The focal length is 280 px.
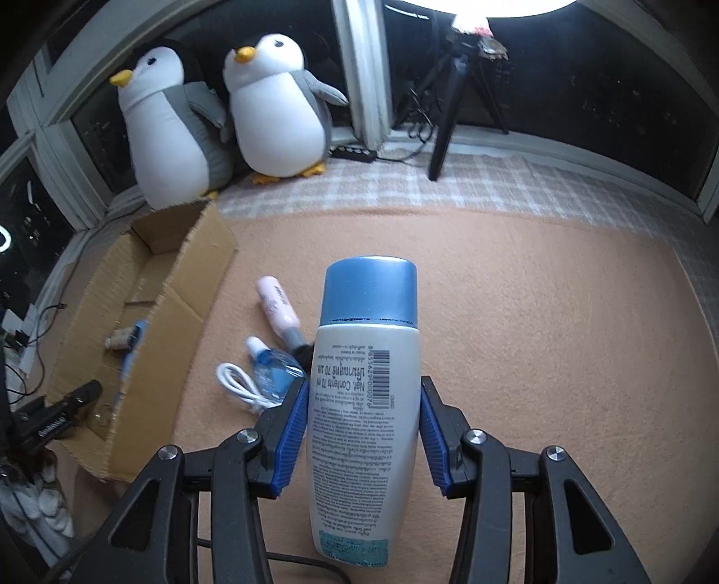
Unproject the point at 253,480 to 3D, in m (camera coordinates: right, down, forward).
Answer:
(-0.029, 0.046, 0.062)

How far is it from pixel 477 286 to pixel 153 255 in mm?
389

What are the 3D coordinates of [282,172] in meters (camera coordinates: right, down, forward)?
(-0.102, -0.183, 0.322)

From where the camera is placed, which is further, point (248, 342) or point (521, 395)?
point (248, 342)

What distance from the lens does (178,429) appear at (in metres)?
0.175

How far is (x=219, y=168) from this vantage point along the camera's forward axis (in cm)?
32.5

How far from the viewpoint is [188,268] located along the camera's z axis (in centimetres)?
19.3

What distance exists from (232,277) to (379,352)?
209mm

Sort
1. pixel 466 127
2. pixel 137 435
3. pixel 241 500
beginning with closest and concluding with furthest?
pixel 241 500, pixel 137 435, pixel 466 127

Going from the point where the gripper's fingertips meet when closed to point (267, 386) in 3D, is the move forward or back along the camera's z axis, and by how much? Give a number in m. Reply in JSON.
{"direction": "forward", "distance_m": 0.049}

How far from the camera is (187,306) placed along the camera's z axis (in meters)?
0.194

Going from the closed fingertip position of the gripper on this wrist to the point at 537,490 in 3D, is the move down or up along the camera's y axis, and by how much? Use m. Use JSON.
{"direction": "down", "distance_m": 0.017}

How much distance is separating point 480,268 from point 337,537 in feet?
0.720

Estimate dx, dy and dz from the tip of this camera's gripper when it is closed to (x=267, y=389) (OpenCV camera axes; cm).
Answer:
(-6.5, 1.6, 4.8)

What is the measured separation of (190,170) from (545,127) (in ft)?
1.827

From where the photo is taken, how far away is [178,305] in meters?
0.183

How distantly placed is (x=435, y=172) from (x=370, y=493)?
0.325 metres

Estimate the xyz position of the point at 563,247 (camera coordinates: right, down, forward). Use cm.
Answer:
(20.9, -6.6, 22.6)

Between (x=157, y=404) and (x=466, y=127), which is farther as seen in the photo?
(x=466, y=127)

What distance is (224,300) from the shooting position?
0.237 m

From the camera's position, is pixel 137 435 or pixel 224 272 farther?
pixel 224 272

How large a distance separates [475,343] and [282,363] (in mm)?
138

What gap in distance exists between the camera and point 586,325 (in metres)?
0.180

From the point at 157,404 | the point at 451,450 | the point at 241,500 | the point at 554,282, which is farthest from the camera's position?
the point at 554,282

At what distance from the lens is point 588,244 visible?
0.739 ft

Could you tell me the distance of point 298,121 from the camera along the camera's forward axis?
0.880 feet

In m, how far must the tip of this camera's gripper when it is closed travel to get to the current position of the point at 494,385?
0.100
